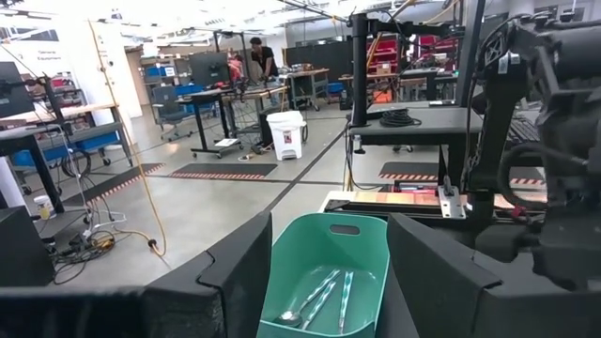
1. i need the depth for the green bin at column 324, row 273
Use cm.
60.0 cm.
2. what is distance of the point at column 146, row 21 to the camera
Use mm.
5066 mm.
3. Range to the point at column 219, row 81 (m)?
4.307 m.
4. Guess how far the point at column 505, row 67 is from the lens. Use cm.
47.0 cm.
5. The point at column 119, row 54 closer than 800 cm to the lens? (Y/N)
Y.
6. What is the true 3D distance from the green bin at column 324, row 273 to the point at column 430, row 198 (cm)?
40.6 cm.
